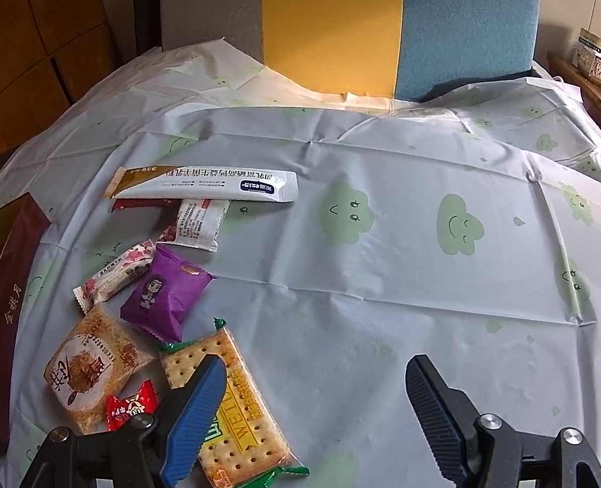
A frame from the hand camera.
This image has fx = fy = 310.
If you measured from the camera, would the purple pouch at 166,295 or the spot at 522,136 be closer?
=> the purple pouch at 166,295
Estimate how far from the lens the pink bar at 116,272 is. (Unit: millimeters)
=> 212 millimetres
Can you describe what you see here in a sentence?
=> Several wrapped snacks and sachets lie on the left side of a pale, creased cover, with two dark gripper fingers reaching in from the bottom.
How far is the long white sachet at 205,185 away from the purple pouch at 166,295? (Unit: millimeters)
=> 107 millimetres
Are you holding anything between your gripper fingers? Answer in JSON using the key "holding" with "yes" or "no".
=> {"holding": "no"}
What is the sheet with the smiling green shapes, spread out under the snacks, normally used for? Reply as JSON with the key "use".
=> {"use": "covering and protecting a surface such as a table"}
What's the camera depth reading for the long white sachet at 205,185? (Unit: millimeters)
=> 253 millimetres
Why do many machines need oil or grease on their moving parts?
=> It reduces friction and wear so the parts move smoothly.
